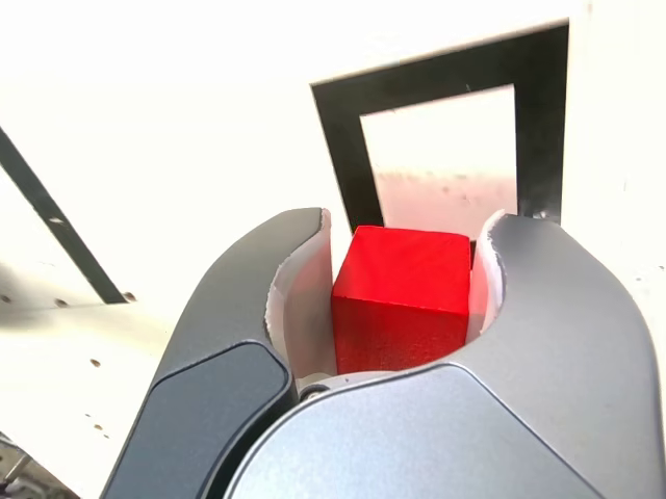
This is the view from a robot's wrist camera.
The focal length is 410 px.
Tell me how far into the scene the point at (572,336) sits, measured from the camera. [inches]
2.6 in
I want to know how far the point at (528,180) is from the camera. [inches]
6.9 in
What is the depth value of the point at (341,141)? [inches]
7.2 in
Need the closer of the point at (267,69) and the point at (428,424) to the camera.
The point at (428,424)
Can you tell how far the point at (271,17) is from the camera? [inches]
6.3 in
